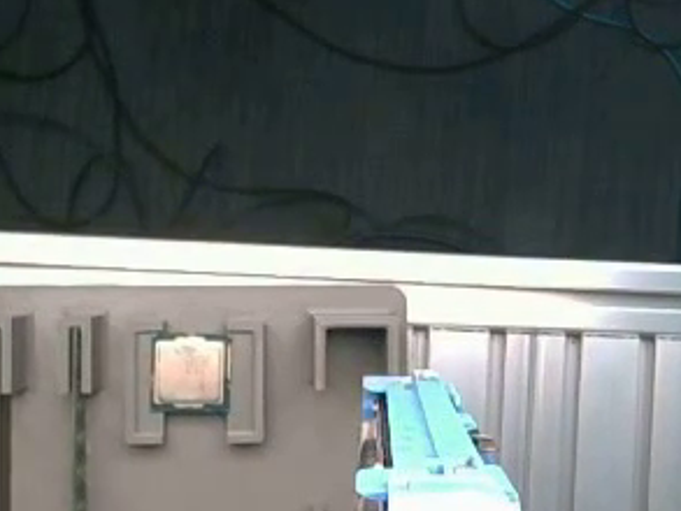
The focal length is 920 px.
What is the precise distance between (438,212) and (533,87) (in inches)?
9.10

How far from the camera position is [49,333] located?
44.5 cm

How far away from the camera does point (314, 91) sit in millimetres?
1309

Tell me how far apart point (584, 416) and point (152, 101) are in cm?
96.2

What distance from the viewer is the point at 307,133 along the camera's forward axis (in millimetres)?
1307

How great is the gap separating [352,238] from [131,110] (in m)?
0.35

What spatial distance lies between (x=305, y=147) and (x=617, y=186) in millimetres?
457

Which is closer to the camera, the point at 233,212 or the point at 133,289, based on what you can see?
the point at 133,289

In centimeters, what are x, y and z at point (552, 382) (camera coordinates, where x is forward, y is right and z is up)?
(46.7, 10.9, -6.5)

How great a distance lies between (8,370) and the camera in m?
0.42

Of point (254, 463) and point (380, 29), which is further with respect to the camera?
point (380, 29)

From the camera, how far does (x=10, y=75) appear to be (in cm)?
128.9

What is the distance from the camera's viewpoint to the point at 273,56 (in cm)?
130.7

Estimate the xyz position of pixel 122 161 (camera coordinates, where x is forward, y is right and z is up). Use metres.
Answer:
(1.292, -0.301, 0.130)

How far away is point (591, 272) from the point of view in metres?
0.47

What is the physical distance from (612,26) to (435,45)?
10.42 inches

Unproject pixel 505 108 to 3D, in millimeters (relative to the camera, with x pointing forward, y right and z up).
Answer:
(1323, 240, 213)

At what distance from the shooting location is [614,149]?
133.0cm

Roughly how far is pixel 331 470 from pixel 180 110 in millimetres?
925

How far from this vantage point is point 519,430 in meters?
0.47
